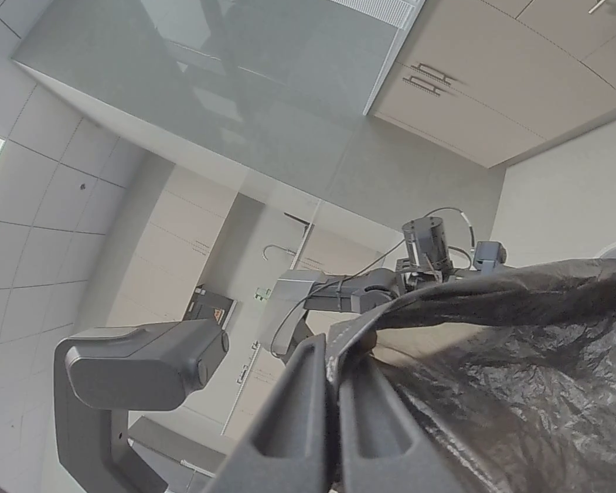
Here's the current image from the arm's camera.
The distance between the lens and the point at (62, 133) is 1.85 meters.
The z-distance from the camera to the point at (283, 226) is 3.10 meters.
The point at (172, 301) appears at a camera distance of 2.83 meters.
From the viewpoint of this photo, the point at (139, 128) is 1.43 meters away.
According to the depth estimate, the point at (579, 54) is 0.49 meters from the camera.
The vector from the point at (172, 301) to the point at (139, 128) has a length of 1.85 meters.
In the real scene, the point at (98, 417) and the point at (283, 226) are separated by 2.92 meters, point to point.
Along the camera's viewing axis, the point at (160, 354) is 0.18 meters out.
